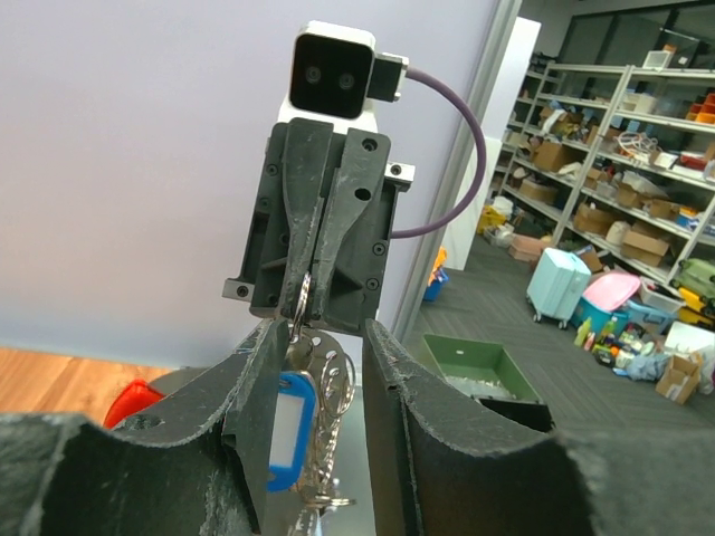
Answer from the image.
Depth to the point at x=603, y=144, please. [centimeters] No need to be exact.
Around 496 centimeters.
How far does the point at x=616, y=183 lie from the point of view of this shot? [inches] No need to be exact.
Around 186 inches.
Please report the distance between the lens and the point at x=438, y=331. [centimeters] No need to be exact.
Around 315 centimeters.
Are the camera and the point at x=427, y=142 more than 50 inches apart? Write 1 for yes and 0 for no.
0
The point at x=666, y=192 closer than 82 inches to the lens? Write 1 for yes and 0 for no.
0
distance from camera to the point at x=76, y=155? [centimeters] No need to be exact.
Around 71 centimeters.
